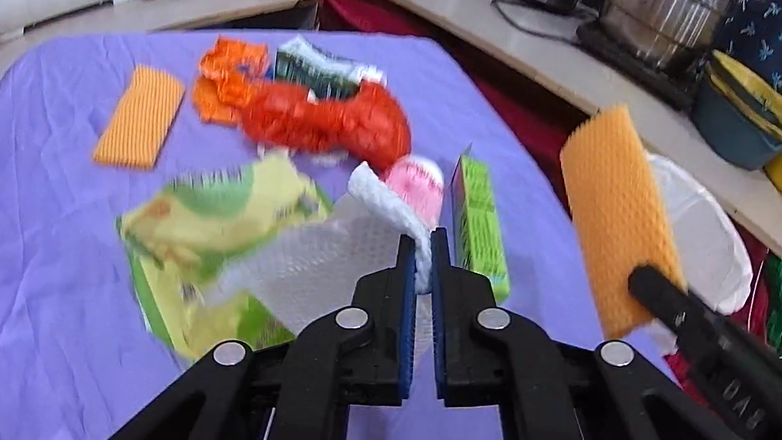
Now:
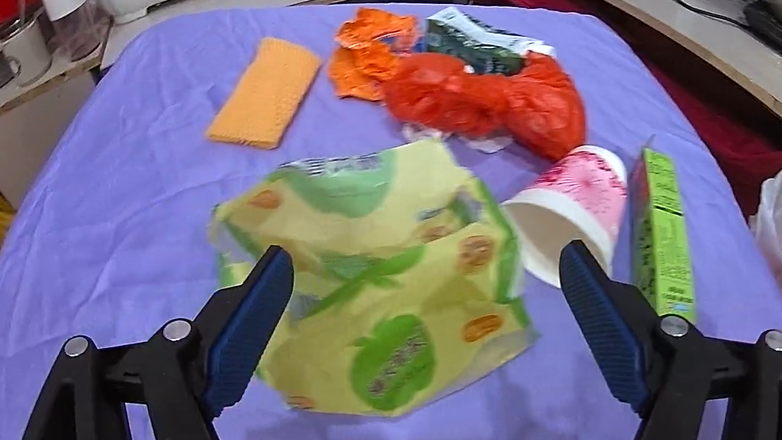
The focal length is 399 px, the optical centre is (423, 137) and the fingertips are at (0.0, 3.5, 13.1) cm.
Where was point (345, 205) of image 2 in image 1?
[219, 210]
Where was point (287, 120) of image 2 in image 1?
[160, 143]
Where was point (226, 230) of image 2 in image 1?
[127, 238]
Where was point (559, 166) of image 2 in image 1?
[385, 174]
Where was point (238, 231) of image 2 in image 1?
[137, 239]
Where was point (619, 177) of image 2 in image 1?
[437, 181]
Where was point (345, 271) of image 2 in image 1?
[220, 264]
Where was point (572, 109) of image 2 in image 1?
[397, 127]
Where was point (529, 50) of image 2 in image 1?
[363, 78]
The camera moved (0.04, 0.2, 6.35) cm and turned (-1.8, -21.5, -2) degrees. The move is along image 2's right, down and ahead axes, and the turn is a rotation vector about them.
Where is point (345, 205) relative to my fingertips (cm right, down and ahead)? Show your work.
In image 1: (219, 210)
Lens distortion: too large to triangulate
Depth ≈ 16.7 cm
Right of the camera = (x - centre x) · depth / focal length = (345 - 423) · 16.7 / 399 = -3.3 cm
Down from the camera = (y - centre y) · depth / focal length = (205 - 137) · 16.7 / 399 = 2.8 cm
From the fingertips = (right, down, depth) - fingertips = (-3.3, 2.8, 16.7) - (0.0, 3.5, 13.1) = (-3.3, -0.7, 3.6) cm
Between the fingers? no
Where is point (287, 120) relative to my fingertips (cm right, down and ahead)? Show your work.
In image 1: (160, 143)
Lens distortion: too large to triangulate
Depth ≈ 31.9 cm
Right of the camera ≈ -11.4 cm
Down from the camera ≈ -1.4 cm
From the fingertips = (right, down, depth) - fingertips = (-11.4, -1.4, 31.9) - (0.0, 3.5, 13.1) = (-11.4, -4.9, 18.8) cm
Between the fingers? no
